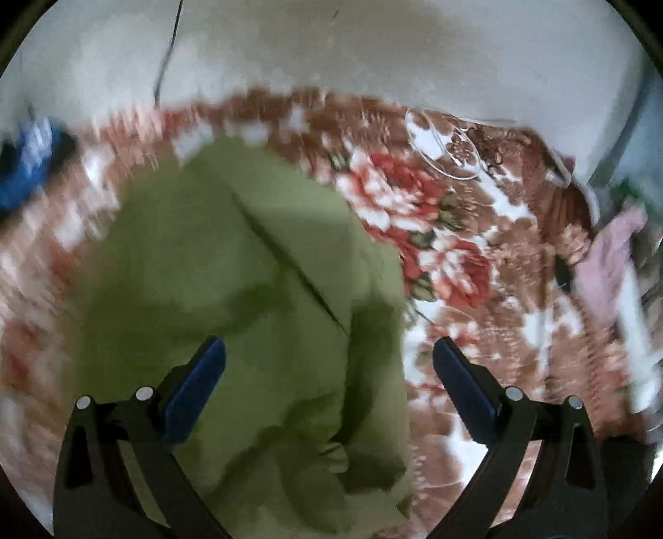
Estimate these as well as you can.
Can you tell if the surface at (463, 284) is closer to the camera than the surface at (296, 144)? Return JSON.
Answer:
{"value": true}
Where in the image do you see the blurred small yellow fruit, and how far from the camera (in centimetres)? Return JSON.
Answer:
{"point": null, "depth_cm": null}
